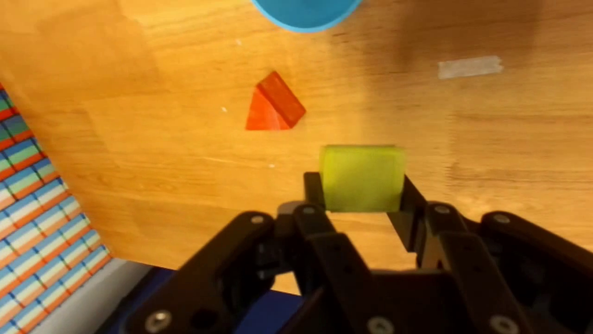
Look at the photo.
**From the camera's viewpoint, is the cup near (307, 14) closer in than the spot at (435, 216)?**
No

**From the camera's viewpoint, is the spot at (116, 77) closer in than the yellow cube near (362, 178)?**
No

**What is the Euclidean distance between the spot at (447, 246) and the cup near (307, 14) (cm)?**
Straight line: 18.3 centimeters.

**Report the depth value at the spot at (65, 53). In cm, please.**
It's roughly 41.3 centimeters from the lens.

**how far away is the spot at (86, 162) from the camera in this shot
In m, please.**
It's 0.522 meters away.

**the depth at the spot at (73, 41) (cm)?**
39.8 centimeters from the camera.

